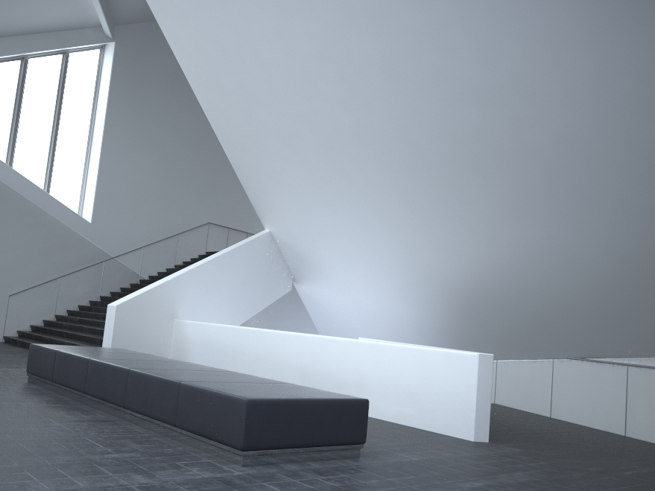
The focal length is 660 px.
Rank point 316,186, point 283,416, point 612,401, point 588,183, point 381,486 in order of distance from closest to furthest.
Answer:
point 381,486
point 283,416
point 588,183
point 612,401
point 316,186

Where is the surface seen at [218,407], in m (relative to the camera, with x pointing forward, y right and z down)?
(5.90, -0.98, 1.46)

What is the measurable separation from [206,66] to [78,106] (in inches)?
332

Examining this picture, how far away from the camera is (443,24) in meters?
8.29

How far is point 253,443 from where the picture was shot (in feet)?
18.4

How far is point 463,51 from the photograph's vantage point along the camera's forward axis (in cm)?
839

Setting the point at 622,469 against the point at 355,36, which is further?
the point at 355,36

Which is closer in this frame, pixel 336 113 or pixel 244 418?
pixel 244 418

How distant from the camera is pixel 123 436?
6370mm

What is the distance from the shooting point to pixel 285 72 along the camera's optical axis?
11744mm

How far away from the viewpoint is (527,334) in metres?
12.3

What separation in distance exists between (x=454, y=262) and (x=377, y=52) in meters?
4.43

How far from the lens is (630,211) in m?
8.34

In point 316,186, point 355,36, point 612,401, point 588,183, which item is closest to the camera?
point 588,183

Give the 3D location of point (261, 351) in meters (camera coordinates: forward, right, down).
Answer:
(11.82, -1.18, 1.90)

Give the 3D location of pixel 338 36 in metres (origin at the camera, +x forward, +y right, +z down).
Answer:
(9.93, 0.17, -3.15)

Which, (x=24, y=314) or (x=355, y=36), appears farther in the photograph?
(x=24, y=314)

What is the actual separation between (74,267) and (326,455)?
1546 centimetres

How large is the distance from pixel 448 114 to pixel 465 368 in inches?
140

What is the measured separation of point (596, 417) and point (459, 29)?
6.81 metres

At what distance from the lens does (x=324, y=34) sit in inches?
400

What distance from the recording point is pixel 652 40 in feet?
21.5

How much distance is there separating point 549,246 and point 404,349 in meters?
2.73
